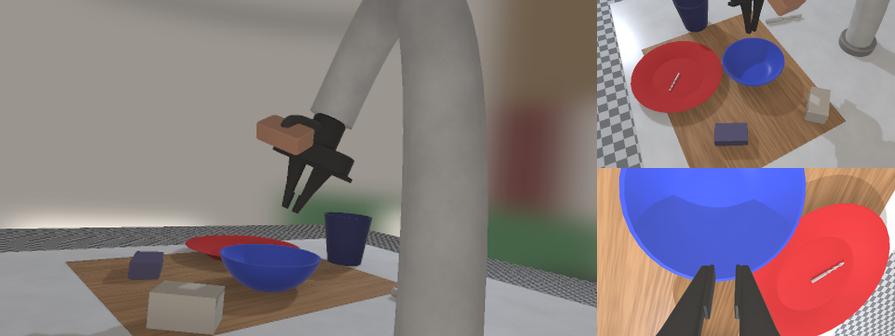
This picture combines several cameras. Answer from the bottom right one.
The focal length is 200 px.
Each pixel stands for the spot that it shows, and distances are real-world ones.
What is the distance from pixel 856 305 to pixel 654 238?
30.4 cm

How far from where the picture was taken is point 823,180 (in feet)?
0.722

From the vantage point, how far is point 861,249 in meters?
0.275

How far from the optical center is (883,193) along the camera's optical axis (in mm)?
253

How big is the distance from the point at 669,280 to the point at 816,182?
192 millimetres

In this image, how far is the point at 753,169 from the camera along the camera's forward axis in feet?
0.605

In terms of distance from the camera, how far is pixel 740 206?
20.1cm

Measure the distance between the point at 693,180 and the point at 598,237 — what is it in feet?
0.326

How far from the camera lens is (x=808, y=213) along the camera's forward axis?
0.211 metres

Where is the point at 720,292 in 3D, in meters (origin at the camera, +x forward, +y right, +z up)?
(0.246, -0.031, -0.049)

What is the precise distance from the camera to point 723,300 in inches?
9.96

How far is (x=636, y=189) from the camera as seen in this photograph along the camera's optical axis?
0.470 ft

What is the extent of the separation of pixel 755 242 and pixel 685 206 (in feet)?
0.246

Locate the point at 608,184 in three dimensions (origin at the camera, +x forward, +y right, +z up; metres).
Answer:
(0.162, -0.113, 0.055)

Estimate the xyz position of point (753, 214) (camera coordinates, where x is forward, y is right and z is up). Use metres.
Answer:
(0.204, 0.007, 0.038)

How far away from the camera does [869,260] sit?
28.4cm

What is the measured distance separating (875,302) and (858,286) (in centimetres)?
159.6

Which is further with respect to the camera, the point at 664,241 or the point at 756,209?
the point at 756,209

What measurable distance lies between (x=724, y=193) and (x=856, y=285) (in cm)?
24.1
